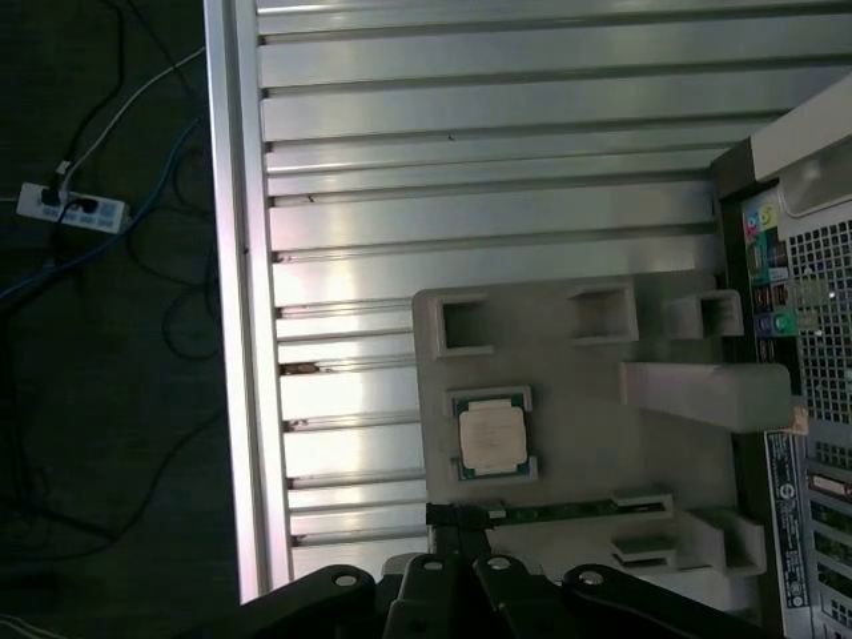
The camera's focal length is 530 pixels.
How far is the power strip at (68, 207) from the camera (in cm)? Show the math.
Actual size ≈ 23.7 cm
Opposite edges: (18, 198), (124, 219)
Size in pixels = √((124 − 18)² + (219 − 198)²) = 108 px
Distance from the camera = focal length × actual size ÷ size in pixels = 530 × 23.7 ÷ 108 = 116.3 cm
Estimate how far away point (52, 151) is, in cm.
119.1
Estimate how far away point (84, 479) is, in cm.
116.6
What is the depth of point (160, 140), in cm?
119.6
